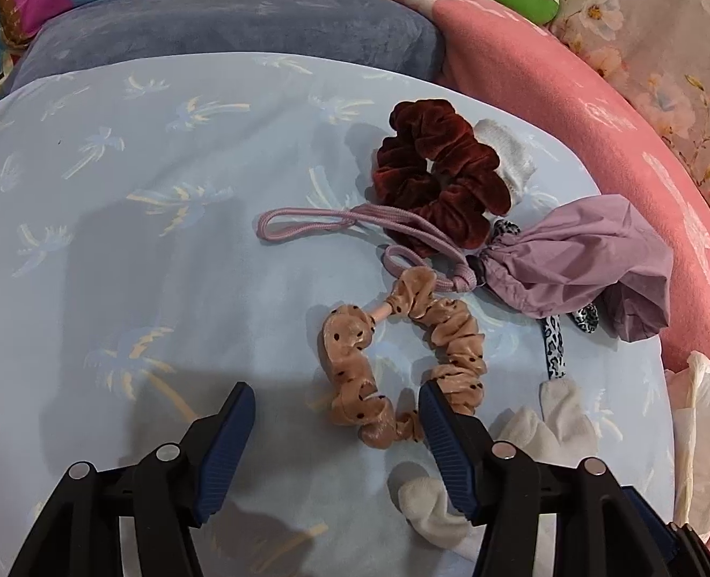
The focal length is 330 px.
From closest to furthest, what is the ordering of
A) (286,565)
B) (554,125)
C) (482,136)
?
(286,565)
(482,136)
(554,125)

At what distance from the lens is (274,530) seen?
96 mm

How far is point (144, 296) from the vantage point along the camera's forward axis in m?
0.122

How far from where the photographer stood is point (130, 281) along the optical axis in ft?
0.404

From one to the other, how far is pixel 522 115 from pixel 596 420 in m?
0.445

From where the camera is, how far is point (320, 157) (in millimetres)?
183

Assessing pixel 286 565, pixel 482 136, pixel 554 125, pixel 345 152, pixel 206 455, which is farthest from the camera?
pixel 554 125

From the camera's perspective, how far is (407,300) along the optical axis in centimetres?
14.3

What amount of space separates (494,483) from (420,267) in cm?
10.0

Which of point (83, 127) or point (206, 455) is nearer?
point (206, 455)

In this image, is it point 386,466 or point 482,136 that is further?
point 482,136

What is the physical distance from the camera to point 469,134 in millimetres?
135

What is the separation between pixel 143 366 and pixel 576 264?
19.4 centimetres

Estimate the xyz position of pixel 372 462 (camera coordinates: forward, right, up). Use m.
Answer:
(0.117, 0.008, -0.068)

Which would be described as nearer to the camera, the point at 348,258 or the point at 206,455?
the point at 206,455

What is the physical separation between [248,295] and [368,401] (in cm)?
6.6

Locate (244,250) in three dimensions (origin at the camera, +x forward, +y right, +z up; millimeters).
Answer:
(144, -50, 17)

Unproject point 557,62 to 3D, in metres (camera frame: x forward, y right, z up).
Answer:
(0.407, 0.371, 0.410)

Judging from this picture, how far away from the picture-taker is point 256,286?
0.452 feet

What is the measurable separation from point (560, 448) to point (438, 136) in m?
0.164

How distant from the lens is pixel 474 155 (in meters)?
0.133

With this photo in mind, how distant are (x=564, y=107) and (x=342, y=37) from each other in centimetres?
34.1

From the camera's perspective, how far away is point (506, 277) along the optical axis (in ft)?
0.473
